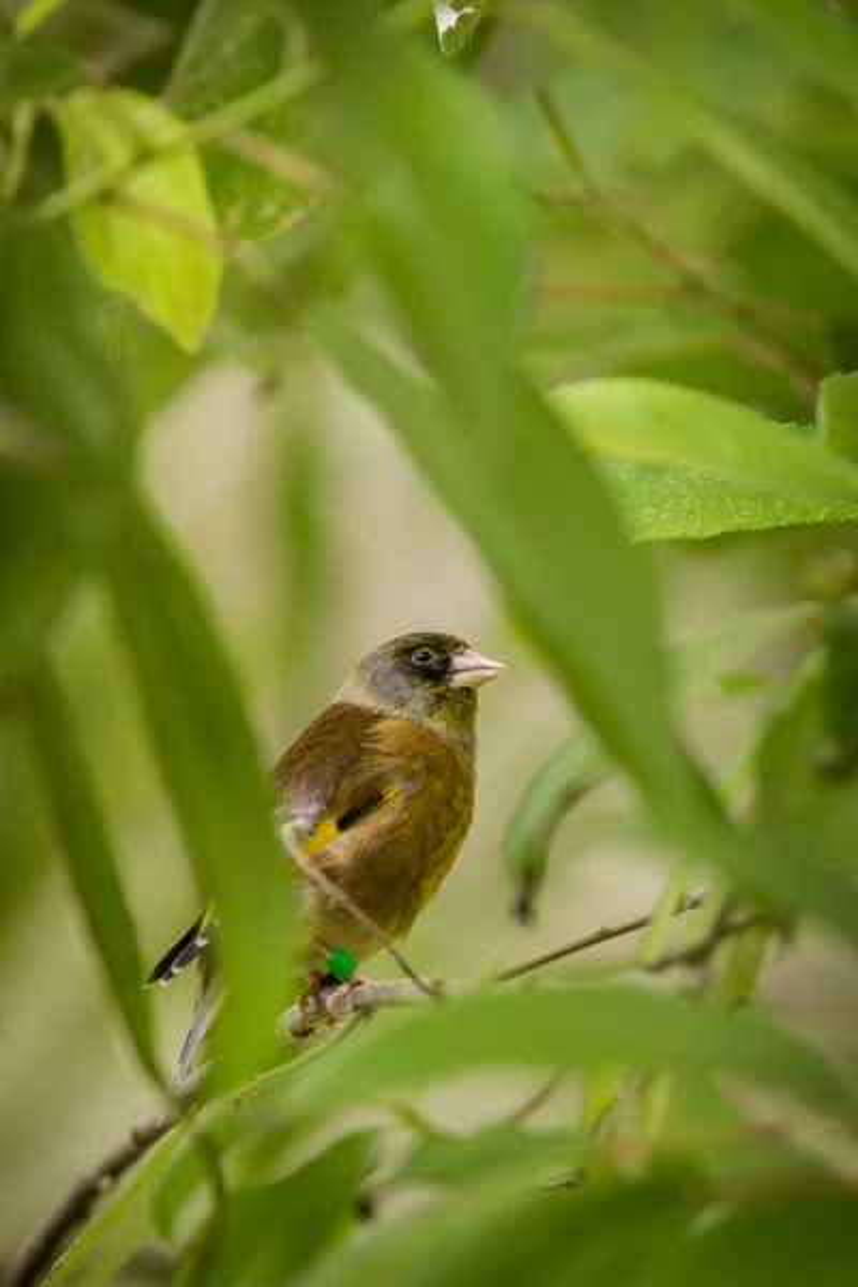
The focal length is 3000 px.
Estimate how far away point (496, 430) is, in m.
0.435
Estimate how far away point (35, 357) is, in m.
0.449
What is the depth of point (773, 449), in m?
0.515
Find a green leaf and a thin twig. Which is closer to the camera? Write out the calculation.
Green leaf: pixel (209, 788), depth ≈ 44.9 cm
Thin twig: pixel (681, 262), depth ≈ 68.5 cm
Comparison: 44.9 < 68.5
Closer: green leaf
